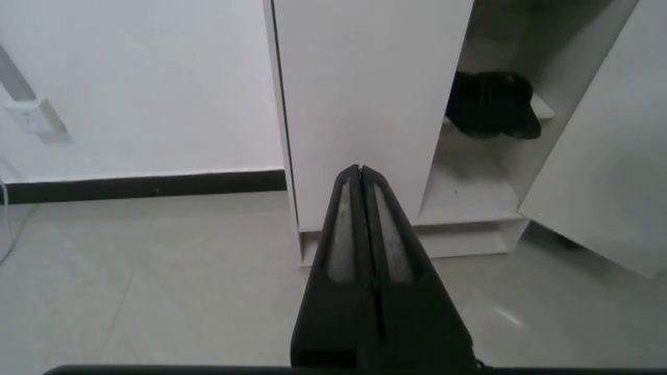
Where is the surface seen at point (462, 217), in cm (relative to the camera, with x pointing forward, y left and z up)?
(70.3, -26.6, -5.8)

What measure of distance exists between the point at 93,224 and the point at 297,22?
77.1 cm

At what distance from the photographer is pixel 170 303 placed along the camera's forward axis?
71.2cm

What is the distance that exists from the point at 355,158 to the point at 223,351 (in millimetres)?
442

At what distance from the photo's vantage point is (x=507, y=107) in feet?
1.957

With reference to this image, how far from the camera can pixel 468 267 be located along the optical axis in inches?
30.50

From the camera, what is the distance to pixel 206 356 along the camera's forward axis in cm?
63.8

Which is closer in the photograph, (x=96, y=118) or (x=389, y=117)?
(x=389, y=117)

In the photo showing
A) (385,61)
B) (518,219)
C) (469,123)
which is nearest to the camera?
(385,61)

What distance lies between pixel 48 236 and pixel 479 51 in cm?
108.3

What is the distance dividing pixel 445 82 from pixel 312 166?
0.231m

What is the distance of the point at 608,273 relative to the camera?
2.513 ft

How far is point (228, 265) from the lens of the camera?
2.537 ft

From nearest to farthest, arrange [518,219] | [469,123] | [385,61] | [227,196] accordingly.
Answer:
1. [385,61]
2. [469,123]
3. [518,219]
4. [227,196]

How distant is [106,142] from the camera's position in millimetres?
800

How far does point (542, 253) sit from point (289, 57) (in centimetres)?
73.1

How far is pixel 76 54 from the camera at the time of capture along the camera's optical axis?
2.194 feet

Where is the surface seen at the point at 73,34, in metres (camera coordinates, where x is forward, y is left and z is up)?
(0.646, 0.485, 0.288)

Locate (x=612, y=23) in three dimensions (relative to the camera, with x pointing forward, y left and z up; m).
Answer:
(0.481, -0.392, 0.231)

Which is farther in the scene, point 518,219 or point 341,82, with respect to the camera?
point 518,219

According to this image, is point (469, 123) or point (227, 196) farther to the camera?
point (227, 196)

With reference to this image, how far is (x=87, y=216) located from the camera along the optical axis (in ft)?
2.862

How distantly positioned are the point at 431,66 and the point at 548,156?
1.002ft
